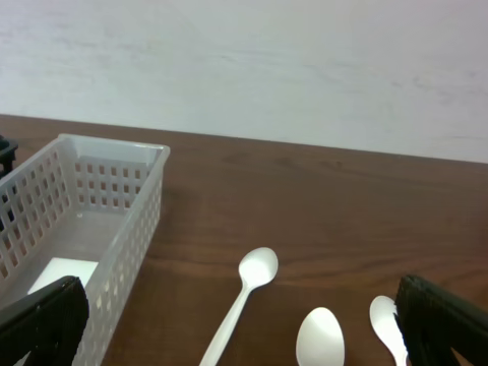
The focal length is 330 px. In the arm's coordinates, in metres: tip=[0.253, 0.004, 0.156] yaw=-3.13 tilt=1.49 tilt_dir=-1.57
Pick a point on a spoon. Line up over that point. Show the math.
Spoon: at (248, 290)
Going straight down, the gripper lands: below the image
Gap right in the image ≈ 0.025 m
Gap up in the image ≈ 0.156 m
Image right, in the arm's axes = (cos(yaw), sin(yaw)) = (cos(-3.13), sin(-3.13)) = (-1.000, -0.012)
Image up, in the arm's axes = (-sin(yaw), cos(yaw)) = (0.012, -1.000)
Move = gap right · image right + gap up · image up = 0.025 · (-1.000, -0.012) + 0.156 · (0.012, -1.000) = (-0.023, -0.156) m
New position = tip + move = (0.253, 0.004) + (-0.023, -0.156) = (0.230, -0.152) m
Distance to move = √((-0.023)² + (-0.156)²) = 0.158 m
Lined up before the move (within 0.02 m)? 0.158 ≥ 0.02, so no
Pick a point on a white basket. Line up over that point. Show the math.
White basket: at (36, 218)
Going straight down, the gripper lands: below the image
Gap right in the image ≈ -0.198 m
Gap up in the image ≈ 0.211 m
Image right, in the arm's axes = (cos(yaw), sin(yaw)) = (cos(-3.13), sin(-3.13)) = (-1.000, -0.012)
Image up, in the arm's axes = (-sin(yaw), cos(yaw)) = (0.012, -1.000)
Move = gap right · image right + gap up · image up = -0.198 · (-1.000, -0.012) + 0.211 · (0.012, -1.000) = (0.201, -0.209) m
New position = tip + move = (0.253, 0.004) + (0.201, -0.209) = (0.454, -0.205) m
Distance to move = √(0.201² + (-0.209)²) = 0.290 m
Lined up before the move (within 0.02 m)? 0.290 ≥ 0.02, so no
